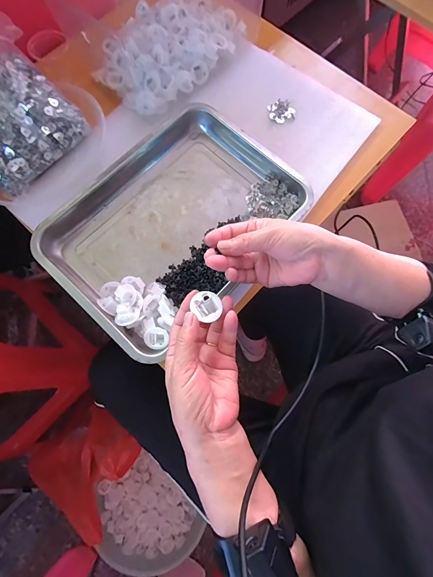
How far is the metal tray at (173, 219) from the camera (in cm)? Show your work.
Edges: (88, 315), (259, 145)
Actual size ≈ 37.2 cm
Size in the image = √((259 − 88)² + (315 − 145)²) = 241 px
Focal length ≈ 280 px
Depth = focal length × actual size ÷ size in the image = 280 × 37.2 ÷ 241 = 43.2 cm
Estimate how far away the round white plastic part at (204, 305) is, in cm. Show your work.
Edges: (189, 307), (222, 307)
Actual size ≈ 3.6 cm
Size in the image = 222 − 189 = 33 px
Depth = focal length × actual size ÷ size in the image = 280 × 3.6 ÷ 33 = 30.5 cm
